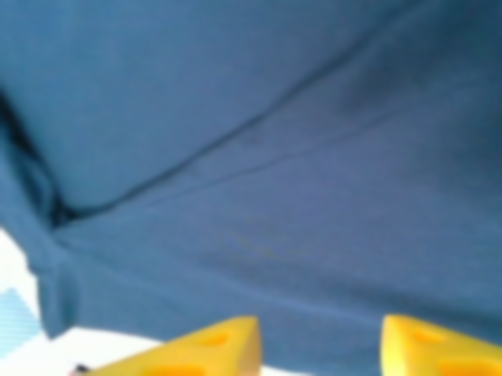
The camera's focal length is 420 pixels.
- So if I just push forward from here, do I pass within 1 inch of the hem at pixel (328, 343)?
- No
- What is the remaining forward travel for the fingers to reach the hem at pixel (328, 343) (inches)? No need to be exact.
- Around 3 inches
